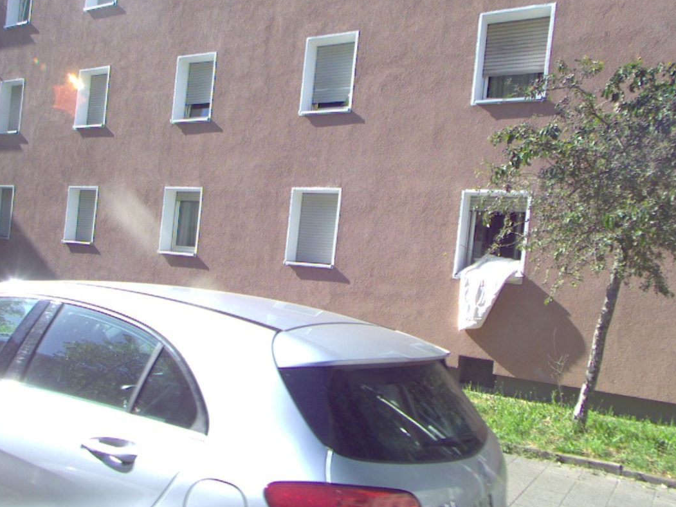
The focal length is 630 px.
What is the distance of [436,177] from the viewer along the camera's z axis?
1088 centimetres

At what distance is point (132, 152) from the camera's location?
14321 mm

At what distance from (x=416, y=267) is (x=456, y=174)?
1.59m

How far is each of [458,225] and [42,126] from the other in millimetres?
11298

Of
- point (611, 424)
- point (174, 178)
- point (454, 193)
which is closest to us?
point (611, 424)

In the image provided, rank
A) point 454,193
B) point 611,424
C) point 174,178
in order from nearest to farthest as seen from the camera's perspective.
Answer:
point 611,424
point 454,193
point 174,178

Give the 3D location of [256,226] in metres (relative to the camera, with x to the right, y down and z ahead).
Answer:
(-1.64, -0.51, 12.52)

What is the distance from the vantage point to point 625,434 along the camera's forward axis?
7.71 meters

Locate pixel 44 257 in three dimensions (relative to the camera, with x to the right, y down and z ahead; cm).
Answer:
(-745, 9, 1551)

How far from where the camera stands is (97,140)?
14947 mm

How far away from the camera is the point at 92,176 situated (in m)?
14.9

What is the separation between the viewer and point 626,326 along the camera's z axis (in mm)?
9361

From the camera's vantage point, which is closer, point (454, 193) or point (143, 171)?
point (454, 193)

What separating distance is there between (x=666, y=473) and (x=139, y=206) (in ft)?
37.3

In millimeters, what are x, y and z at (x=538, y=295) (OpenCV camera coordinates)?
(3007, 632, 9955)

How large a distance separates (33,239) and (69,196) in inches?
63.6

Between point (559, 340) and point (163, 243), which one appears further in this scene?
point (163, 243)

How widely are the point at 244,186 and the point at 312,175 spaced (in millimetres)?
1581

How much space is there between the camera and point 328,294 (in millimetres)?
11636

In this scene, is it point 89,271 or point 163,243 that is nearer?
point 163,243

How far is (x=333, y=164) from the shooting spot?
11.8 m

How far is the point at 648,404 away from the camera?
30.5ft

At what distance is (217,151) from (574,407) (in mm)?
8237
